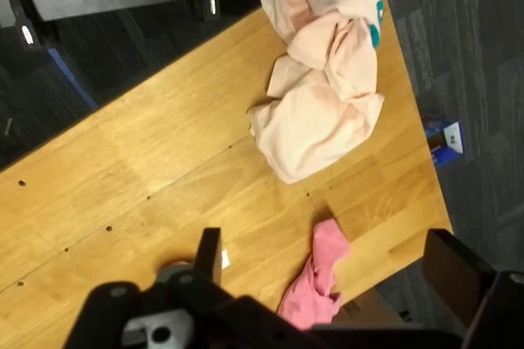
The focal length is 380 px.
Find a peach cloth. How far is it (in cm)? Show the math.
Position in the image: (319, 119)
Edges: (267, 91), (375, 91)
Apparent size = 375 - 267 = 108 px
Real size ≈ 14.7 cm
Depth = focal length · real size / apparent size = 380 · 14.7 / 108 = 51.7 cm
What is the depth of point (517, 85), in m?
1.79
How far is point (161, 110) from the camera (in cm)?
51.5
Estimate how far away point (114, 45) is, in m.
1.24
